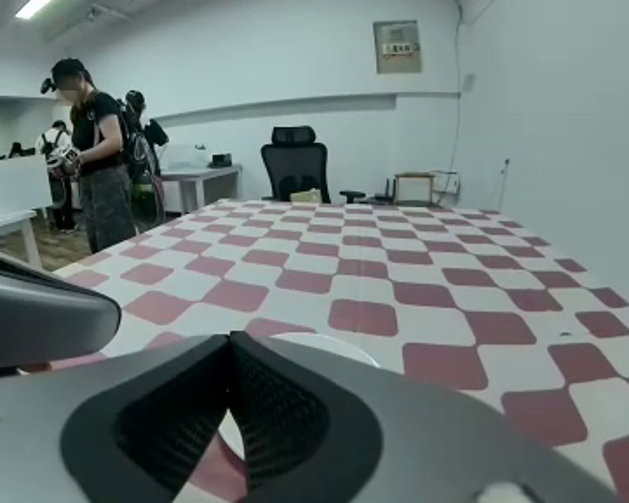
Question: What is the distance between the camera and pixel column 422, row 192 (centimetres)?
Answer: 253.7 cm.

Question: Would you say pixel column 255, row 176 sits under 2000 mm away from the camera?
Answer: No.

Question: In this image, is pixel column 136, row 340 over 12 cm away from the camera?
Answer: Yes.

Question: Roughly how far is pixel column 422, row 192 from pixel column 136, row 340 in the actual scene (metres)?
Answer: 2.676 m.

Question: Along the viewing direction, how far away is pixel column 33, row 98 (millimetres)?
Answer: 2117 mm.

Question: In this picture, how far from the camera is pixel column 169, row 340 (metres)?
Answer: 0.267 m.

